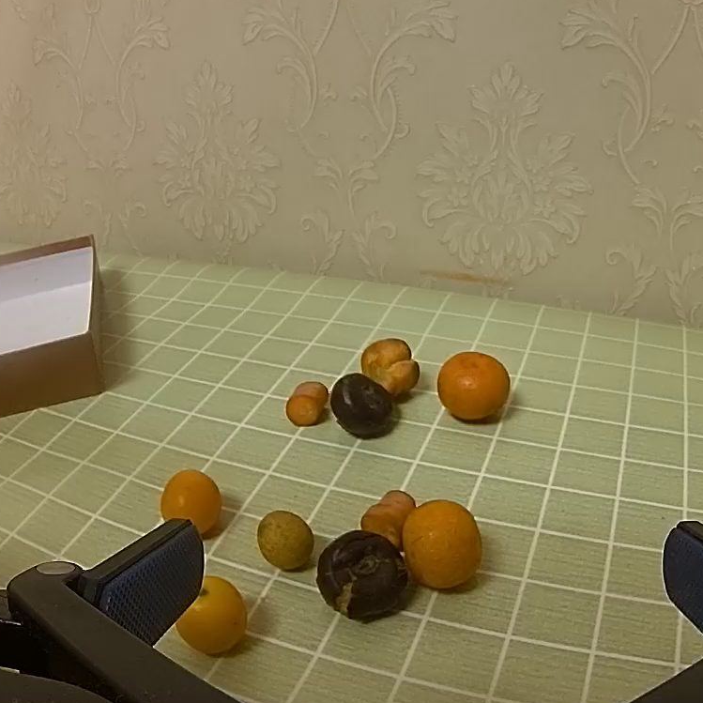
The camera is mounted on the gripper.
Query: If this photo were printed on thin paper and viewed from the printed side, on which side would the round orange located at x=189, y=498 be: left or right?
Result: Left.
Query: Mirror the photo across its vertical centre line. From the round orange located at x=189, y=498, which way is the orange fruit located at x=444, y=545 now, right or left?
Result: Left.
